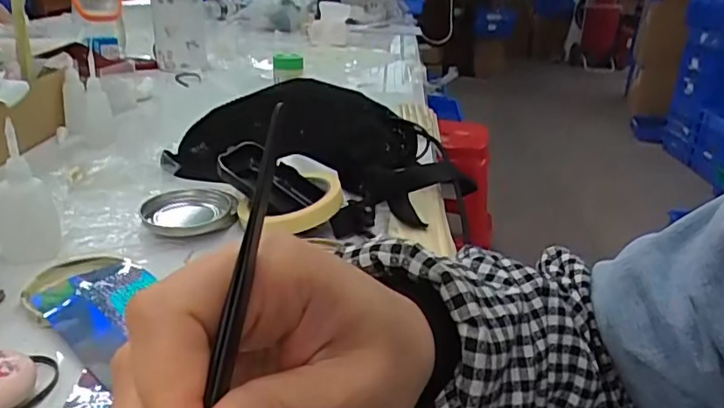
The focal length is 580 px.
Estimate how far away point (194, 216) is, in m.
0.525
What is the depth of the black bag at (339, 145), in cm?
62.2
